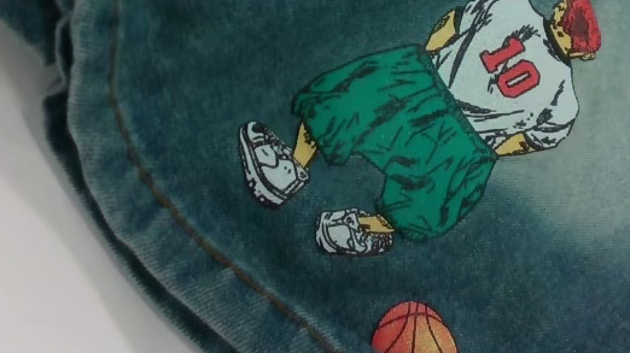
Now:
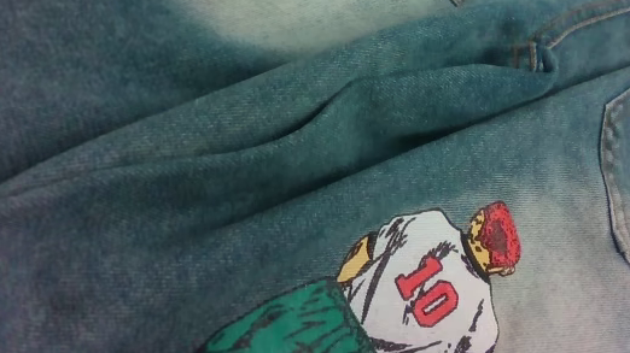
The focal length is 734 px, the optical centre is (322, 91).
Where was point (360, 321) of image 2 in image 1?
[447, 85]
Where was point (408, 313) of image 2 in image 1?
[492, 84]
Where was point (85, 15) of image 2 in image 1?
out of view
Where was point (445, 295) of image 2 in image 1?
[528, 73]
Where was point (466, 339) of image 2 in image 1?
[548, 111]
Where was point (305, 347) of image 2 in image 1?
[398, 100]
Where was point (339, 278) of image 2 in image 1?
[428, 47]
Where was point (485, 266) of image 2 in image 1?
[567, 51]
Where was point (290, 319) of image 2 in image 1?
[383, 75]
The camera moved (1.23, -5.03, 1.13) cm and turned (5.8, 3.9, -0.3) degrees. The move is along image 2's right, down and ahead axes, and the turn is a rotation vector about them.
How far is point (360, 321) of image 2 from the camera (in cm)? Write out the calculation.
Same point in image 1: (447, 85)
Lens distortion: small
Corrected for the turn = (447, 85) rotated by (-5.8, -3.9, 0.3) degrees = (396, 160)
Parallax in y = 160 − 321 = -161 px
Pixels from centre = 160 − 91 = 69 px
Depth = (focal length × move down − pixels from centre × move ahead) / parallax = (734 × (-5.03) − 69 × 1.13) / (-161) = (-3692.02 − 77.97) / (-161) = -3769.99 / (-161) = 23.4 cm
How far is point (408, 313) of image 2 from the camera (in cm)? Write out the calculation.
Same point in image 1: (492, 84)
Lens distortion: small
Corrected for the turn = (492, 84) rotated by (-5.8, -3.9, 0.3) degrees = (440, 159)
Parallax in y = 159 − 313 = -154 px
Pixels from centre = 159 − 91 = 68 px
Depth = (focal length × move down − pixels from centre × move ahead) / parallax = (734 × (-5.03) − 68 × 1.13) / (-154) = (-3692.02 − 76.84) / (-154) = -3768.86 / (-154) = 24.5 cm
